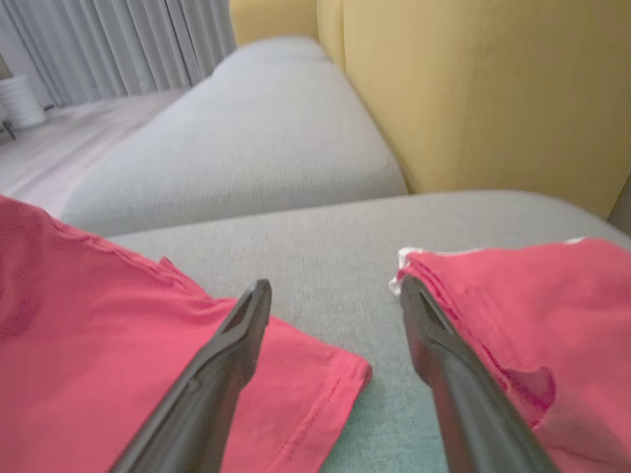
### Estimate the distance between the camera and the point at 100,298.
about 206 mm

### checking depth order, the point at 142,110 or the point at 181,405 nearer the camera?
the point at 181,405

### depth check: the point at 40,397 beyond the point at 467,229?
no

### So is the point at 196,125 further from the camera than 1000 mm, would you say?
no

### Report the depth value at the point at 147,102.
about 2864 mm

### Can you estimate how far the point at 196,125 is from the point at 147,102?
about 2663 mm

